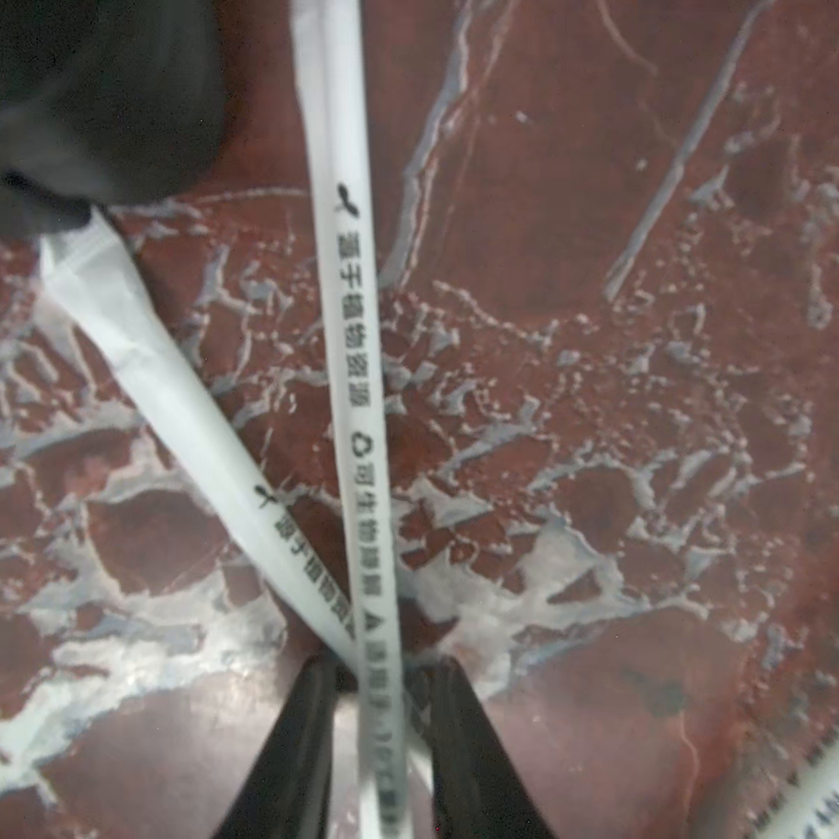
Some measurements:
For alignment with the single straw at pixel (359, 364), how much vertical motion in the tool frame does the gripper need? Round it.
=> 2 in up
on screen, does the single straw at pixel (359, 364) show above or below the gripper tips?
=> above
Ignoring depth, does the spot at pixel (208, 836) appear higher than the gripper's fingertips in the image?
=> no
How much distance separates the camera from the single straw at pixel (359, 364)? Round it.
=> 3 in
